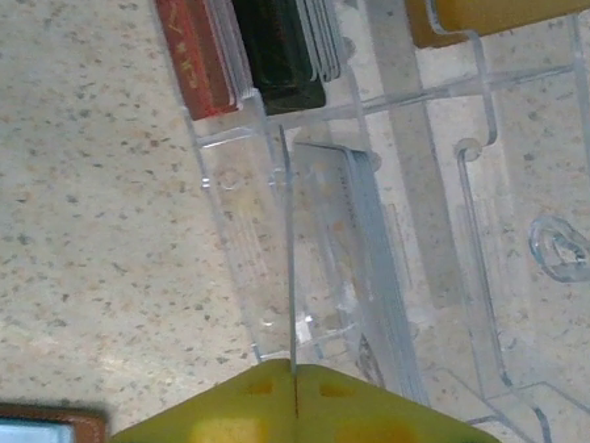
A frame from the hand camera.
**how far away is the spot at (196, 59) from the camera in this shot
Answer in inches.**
6.6 inches

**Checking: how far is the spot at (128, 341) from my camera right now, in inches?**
8.8 inches

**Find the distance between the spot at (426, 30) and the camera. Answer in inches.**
5.1 inches

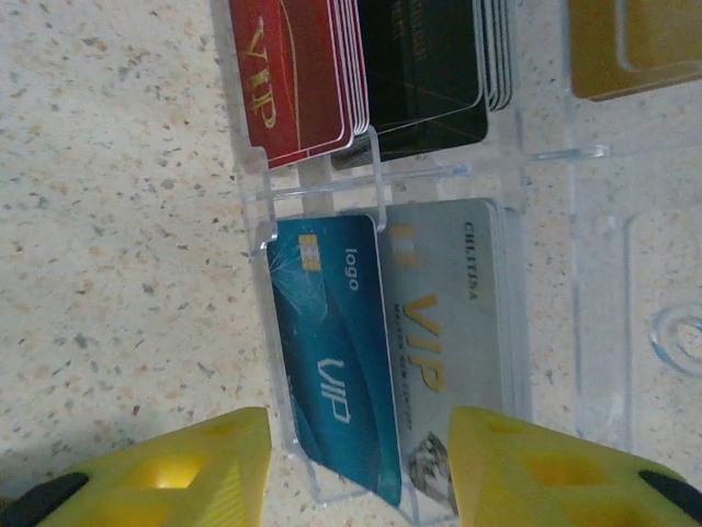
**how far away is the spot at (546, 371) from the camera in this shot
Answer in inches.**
7.7 inches

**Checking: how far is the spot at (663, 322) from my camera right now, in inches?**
8.4 inches

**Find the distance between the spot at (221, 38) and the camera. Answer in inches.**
5.5 inches

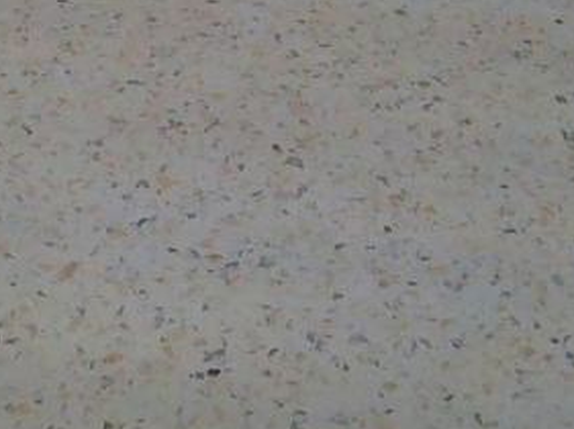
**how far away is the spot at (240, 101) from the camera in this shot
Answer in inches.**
9.4 inches

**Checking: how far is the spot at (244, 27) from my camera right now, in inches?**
10.3 inches

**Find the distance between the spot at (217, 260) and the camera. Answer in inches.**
8.0 inches

